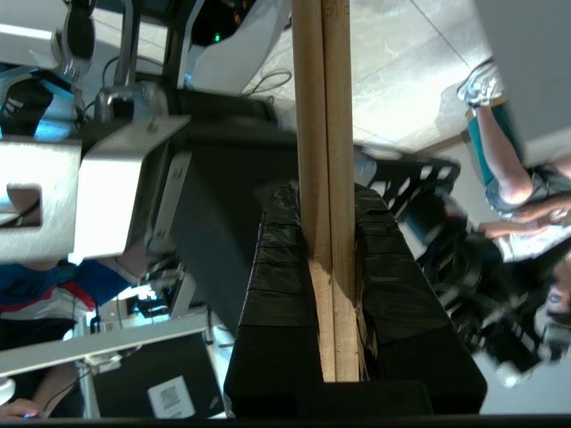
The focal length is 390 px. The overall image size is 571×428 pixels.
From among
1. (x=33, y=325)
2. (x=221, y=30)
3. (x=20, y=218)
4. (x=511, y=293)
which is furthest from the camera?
(x=33, y=325)

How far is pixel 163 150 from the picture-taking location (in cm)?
37.6

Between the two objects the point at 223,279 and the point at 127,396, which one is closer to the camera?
the point at 223,279

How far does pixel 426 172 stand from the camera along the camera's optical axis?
0.576 m

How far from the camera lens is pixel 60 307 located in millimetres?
1175

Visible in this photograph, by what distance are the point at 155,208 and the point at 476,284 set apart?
16.88 inches

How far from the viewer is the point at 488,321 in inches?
20.40

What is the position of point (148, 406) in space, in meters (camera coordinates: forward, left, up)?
(0.847, 0.301, -0.425)

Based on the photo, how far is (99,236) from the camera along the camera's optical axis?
390 millimetres

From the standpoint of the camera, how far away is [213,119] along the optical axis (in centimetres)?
43.9

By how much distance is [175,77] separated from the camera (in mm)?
771

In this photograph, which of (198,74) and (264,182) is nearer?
(264,182)

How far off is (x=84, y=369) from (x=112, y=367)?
58 mm

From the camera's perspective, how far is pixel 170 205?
411mm

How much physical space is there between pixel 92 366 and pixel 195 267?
615 mm

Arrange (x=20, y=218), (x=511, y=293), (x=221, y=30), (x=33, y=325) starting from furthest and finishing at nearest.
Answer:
(x=33, y=325)
(x=221, y=30)
(x=511, y=293)
(x=20, y=218)

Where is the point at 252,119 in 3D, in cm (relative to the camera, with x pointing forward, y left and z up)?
(47.6, 4.0, 11.5)

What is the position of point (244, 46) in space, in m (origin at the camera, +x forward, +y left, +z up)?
(0.835, 0.087, 0.359)

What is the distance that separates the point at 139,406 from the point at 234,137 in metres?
0.717

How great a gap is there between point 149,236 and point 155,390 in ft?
1.893

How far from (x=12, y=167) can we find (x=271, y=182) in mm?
221

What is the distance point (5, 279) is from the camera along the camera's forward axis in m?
1.041
